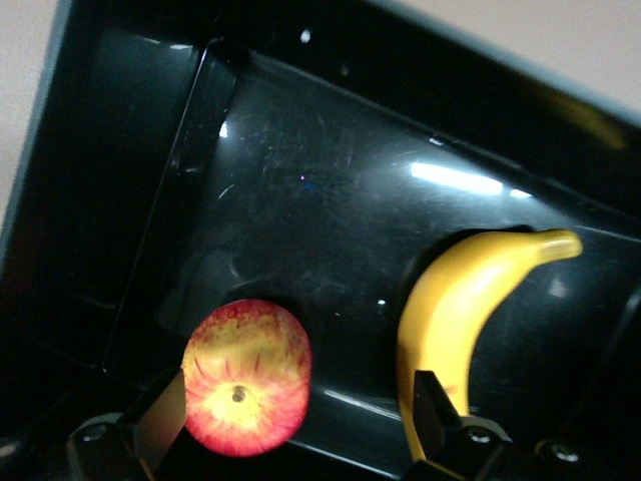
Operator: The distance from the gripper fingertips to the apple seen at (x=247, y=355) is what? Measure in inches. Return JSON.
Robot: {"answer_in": 1.2}
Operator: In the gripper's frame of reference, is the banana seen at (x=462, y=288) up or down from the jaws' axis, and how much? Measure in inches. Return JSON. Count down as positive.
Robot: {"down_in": -1.4}
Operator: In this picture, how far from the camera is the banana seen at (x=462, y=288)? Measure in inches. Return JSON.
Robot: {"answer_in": 7.9}
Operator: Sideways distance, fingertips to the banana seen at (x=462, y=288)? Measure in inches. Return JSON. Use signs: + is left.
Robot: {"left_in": -3.2}
